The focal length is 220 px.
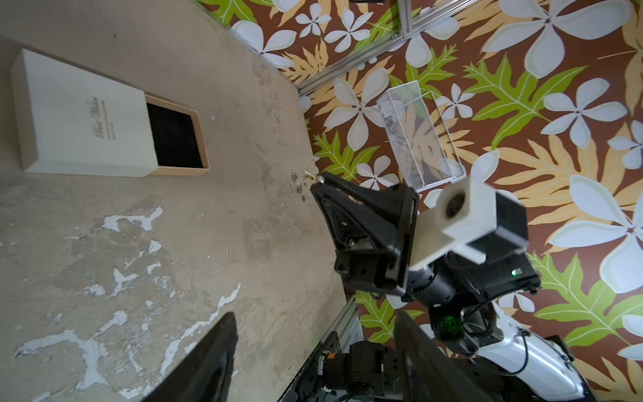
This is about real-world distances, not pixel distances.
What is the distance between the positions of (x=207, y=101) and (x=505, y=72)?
0.76 meters

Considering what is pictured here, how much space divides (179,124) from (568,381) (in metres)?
0.63

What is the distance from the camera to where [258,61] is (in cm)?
60.3

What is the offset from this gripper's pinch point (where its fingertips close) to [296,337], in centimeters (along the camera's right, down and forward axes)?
(-4.6, 22.2, 37.2)

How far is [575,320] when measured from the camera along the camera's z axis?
54.5 cm

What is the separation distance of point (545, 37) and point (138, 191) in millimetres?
940

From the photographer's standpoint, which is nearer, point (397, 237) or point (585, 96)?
point (397, 237)

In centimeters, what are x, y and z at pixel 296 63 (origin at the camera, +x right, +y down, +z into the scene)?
(-7.4, -41.3, 74.3)

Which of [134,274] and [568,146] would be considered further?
[568,146]

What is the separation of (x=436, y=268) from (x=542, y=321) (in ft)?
1.96

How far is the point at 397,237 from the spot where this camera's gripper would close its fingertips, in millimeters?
121

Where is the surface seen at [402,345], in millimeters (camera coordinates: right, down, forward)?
(33, 54, 88)

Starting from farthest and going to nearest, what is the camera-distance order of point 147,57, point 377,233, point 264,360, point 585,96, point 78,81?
point 585,96 → point 264,360 → point 147,57 → point 78,81 → point 377,233

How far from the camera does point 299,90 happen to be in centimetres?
85.5

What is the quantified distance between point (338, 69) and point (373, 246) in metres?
0.76

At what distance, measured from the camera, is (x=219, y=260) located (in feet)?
1.14

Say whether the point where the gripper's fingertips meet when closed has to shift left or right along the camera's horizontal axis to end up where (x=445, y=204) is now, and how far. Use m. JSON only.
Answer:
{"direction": "right", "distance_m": 0.093}

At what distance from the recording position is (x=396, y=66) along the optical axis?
0.74 metres

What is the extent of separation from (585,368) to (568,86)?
64.1cm

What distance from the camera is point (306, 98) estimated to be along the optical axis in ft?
2.88

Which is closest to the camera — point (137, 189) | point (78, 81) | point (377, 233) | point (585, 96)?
point (377, 233)

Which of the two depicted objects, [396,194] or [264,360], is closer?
[396,194]

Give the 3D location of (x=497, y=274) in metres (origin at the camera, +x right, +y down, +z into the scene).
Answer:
(0.166, 0.067, 0.210)

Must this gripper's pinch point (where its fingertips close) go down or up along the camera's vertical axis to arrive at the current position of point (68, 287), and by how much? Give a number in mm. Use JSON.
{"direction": "down", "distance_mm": 26}

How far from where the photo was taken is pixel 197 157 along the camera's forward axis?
0.33 meters

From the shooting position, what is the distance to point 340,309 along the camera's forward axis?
0.68m

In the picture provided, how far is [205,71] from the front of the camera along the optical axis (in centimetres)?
41.9
